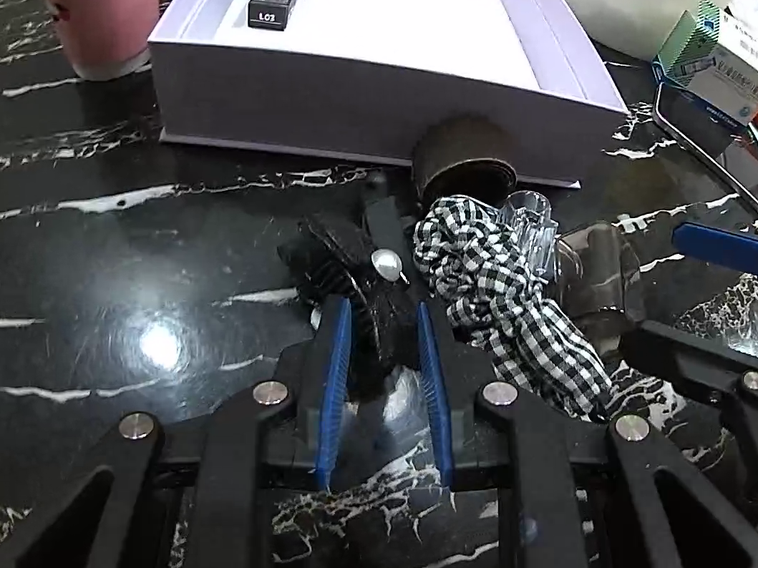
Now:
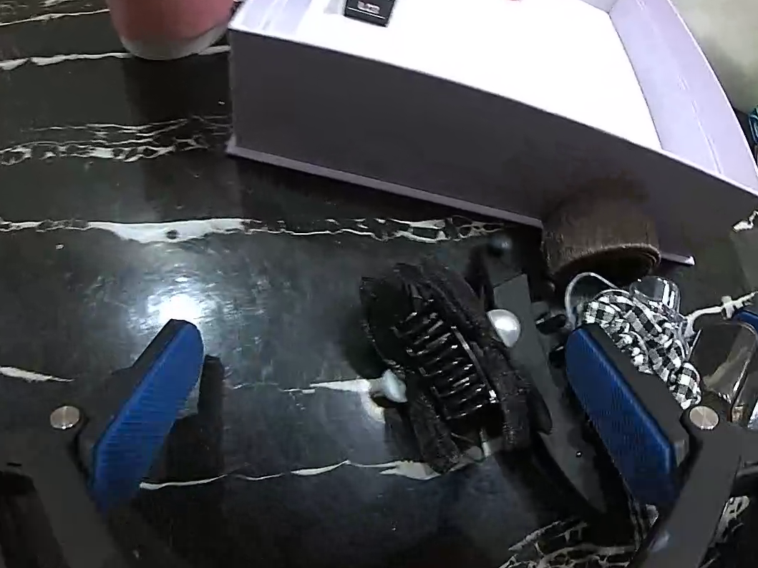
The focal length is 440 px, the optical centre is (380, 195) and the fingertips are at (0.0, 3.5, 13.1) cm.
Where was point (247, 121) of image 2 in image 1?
[171, 112]
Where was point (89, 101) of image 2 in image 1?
[52, 117]
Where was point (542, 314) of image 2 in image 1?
[409, 226]
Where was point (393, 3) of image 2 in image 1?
[288, 11]
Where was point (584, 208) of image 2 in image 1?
[441, 138]
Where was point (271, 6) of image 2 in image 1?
[184, 23]
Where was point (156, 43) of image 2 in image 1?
[100, 68]
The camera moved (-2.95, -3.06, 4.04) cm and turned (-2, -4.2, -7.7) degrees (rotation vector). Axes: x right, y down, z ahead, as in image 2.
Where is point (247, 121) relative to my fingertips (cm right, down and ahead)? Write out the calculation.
Same point in image 1: (171, 112)
Lens distortion: too large to triangulate
Estimated depth ≈ 14.7 cm
Right of the camera ≈ -4.6 cm
Down from the camera ≈ -2.6 cm
Offset = (right, down, depth) − fingertips = (-4.6, -2.6, 14.7) − (0.0, 3.5, 13.1) = (-4.6, -6.1, 1.6) cm
Between the fingers? no
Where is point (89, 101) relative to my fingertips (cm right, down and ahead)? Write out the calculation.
Same point in image 1: (52, 117)
Lens distortion: too large to triangulate
Estimated depth ≈ 16.1 cm
Right of the camera ≈ -12.9 cm
Down from the camera ≈ -4.2 cm
Offset = (right, down, depth) − fingertips = (-12.9, -4.2, 16.1) − (0.0, 3.5, 13.1) = (-12.9, -7.7, 3.0) cm
Between the fingers? no
